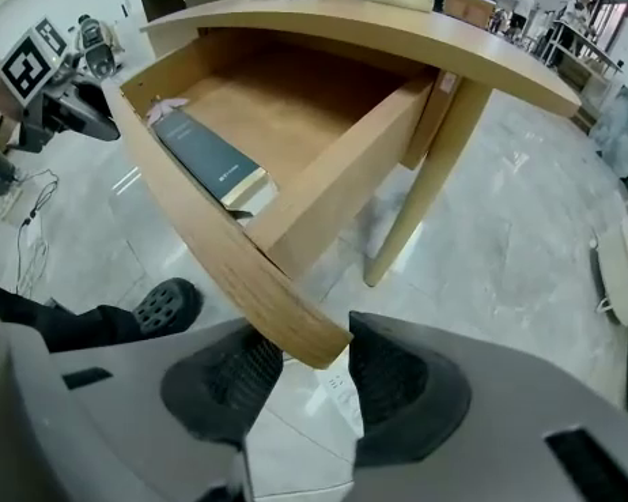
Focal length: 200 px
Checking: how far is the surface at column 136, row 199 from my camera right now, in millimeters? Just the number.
565

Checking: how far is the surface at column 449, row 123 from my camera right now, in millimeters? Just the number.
146

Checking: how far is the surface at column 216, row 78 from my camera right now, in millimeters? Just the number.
231

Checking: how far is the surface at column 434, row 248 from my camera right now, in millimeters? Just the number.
510

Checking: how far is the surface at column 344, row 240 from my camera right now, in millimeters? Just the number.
519

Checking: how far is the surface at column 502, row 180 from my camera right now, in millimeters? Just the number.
612

